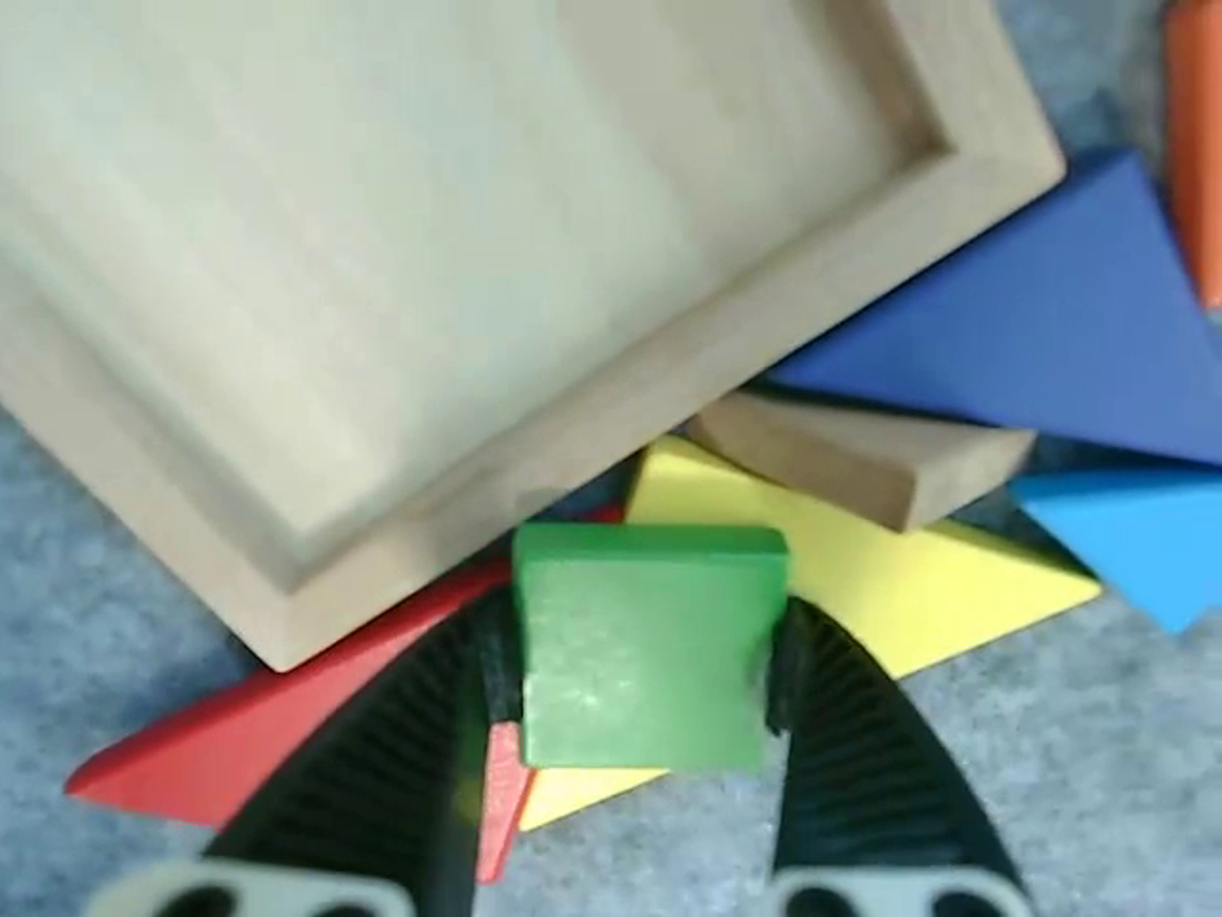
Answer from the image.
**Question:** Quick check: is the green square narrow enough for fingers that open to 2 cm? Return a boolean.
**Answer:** false

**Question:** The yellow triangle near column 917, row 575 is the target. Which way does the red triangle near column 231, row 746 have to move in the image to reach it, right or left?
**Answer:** right

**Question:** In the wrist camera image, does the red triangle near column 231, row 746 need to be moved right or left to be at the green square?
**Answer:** right

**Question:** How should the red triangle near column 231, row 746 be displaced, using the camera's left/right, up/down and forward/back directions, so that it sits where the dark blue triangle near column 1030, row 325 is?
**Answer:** right by 10.5 cm; up by 5.8 cm; back by 2.7 cm

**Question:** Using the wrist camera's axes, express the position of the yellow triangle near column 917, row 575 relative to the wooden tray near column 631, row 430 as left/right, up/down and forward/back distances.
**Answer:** right by 3.9 cm; down by 2.0 cm; forward by 1.0 cm

